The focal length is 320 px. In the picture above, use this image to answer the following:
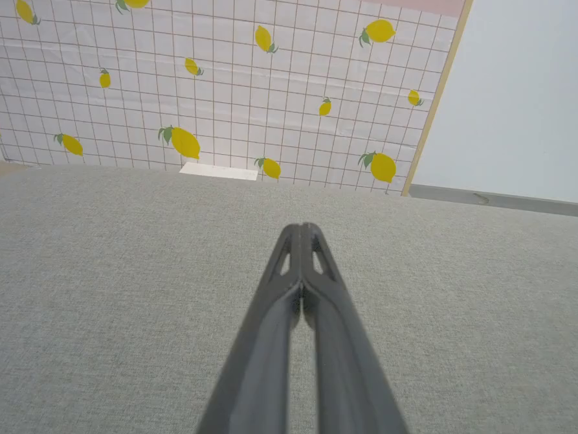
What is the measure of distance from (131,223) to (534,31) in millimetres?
1180

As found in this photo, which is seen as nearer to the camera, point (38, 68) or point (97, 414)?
point (97, 414)

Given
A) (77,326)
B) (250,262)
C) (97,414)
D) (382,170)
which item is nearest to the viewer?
(97,414)

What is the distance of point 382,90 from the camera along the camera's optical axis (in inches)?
32.91

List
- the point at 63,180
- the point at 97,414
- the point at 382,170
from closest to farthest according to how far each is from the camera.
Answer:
the point at 97,414 → the point at 63,180 → the point at 382,170

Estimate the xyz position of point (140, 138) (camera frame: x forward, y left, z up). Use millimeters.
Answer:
(921, 432, 230)

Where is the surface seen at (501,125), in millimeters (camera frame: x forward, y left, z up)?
(1053, -714, 306)

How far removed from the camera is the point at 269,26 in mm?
761

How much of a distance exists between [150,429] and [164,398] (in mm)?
18

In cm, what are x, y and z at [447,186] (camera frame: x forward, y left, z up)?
(118.3, -59.0, 11.3)

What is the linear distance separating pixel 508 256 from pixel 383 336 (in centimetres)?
20.8

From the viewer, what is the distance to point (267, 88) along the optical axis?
839mm

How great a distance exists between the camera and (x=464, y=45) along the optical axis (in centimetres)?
91.9

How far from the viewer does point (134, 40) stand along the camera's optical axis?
77.7 centimetres

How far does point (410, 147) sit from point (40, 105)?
3.459 ft

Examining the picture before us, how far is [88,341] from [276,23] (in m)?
0.781

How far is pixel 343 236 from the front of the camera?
0.346 m

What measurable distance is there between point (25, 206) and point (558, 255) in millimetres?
607

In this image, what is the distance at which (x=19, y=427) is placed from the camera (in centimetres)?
16.9

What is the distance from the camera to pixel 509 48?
92.2 cm

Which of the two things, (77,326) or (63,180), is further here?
(63,180)

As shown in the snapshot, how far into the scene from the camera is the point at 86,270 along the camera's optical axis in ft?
0.879
